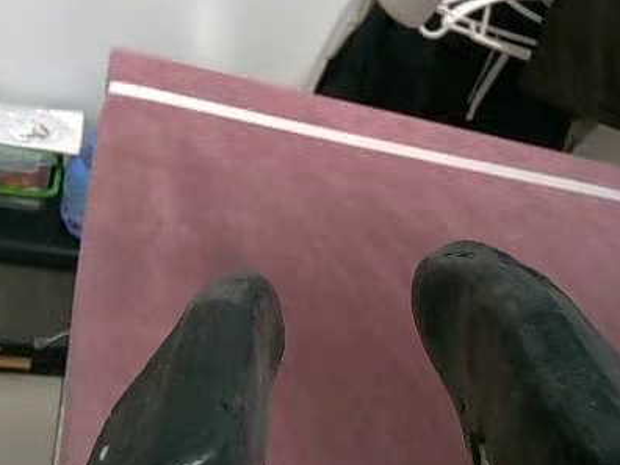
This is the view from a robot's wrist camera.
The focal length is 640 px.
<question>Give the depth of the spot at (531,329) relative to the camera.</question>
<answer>Approx. 7.0 cm.</answer>
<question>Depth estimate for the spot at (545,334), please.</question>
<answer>Approx. 6.9 cm.</answer>
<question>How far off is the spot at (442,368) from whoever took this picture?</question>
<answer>Approx. 9.3 cm.</answer>
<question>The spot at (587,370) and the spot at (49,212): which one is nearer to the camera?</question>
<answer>The spot at (587,370).</answer>
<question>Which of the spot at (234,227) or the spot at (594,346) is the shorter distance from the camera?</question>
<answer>The spot at (594,346).</answer>
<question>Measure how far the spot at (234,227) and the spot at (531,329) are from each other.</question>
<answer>Approx. 36.4 cm.</answer>
